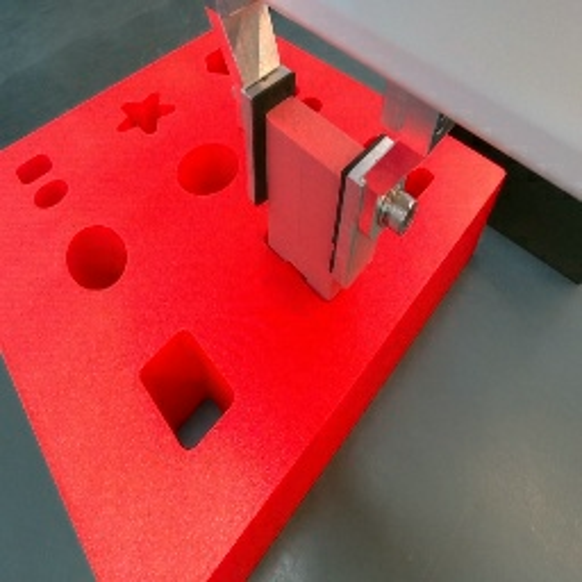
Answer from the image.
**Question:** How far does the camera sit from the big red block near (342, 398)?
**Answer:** It's 0.135 meters away.

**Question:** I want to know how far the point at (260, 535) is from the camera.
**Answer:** 0.132 meters.

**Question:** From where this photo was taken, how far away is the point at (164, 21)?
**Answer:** 0.350 meters or so.

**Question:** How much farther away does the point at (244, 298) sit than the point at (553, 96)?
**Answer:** That's about 0.096 meters.

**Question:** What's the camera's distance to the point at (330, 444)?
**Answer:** Roughly 0.153 meters.

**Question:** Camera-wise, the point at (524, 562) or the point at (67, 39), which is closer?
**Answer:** Going with the point at (524, 562).

